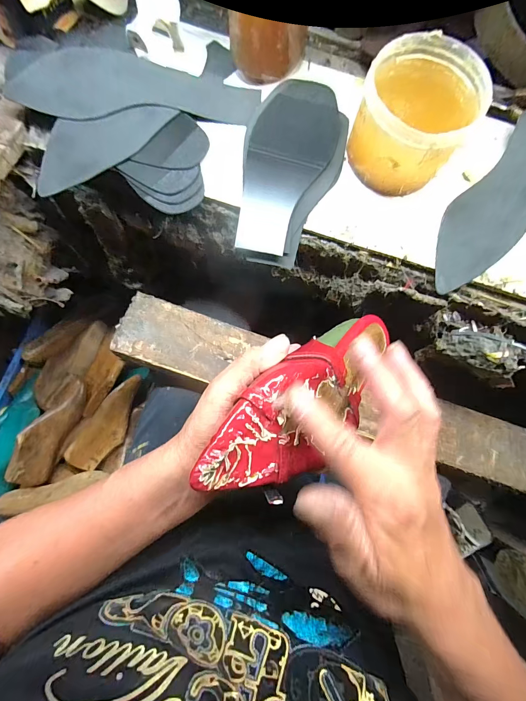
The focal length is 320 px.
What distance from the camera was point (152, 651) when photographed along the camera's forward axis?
0.188 m

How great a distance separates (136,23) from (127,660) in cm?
54.7

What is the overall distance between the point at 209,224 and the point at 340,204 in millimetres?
142

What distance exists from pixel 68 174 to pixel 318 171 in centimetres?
25.5

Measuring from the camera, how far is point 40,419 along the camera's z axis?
62.7 centimetres

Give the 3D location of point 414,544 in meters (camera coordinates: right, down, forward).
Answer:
(0.085, 0.108, 0.179)

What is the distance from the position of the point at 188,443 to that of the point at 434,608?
0.604 ft

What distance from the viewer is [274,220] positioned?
0.319 metres

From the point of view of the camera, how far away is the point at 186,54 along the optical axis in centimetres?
34.6

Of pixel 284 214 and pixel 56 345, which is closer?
pixel 284 214

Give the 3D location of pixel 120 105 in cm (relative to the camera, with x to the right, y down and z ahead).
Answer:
(-14.4, -24.8, 32.3)

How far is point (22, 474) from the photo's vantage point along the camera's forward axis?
24.46 inches

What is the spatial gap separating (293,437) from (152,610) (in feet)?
0.481

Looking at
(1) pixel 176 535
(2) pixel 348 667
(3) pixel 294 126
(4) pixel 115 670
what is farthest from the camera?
(3) pixel 294 126

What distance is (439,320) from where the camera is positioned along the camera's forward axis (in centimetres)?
36.0

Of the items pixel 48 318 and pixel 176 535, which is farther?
pixel 48 318

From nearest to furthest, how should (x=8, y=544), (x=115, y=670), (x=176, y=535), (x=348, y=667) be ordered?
(x=115, y=670) → (x=348, y=667) → (x=8, y=544) → (x=176, y=535)

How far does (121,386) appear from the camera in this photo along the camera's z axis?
66.7 centimetres

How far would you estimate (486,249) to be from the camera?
328mm

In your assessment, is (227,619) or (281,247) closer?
(227,619)

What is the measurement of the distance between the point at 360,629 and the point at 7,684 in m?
0.231

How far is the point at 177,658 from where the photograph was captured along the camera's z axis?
0.186 meters

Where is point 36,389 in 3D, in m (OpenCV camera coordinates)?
(-0.496, 0.085, 0.698)
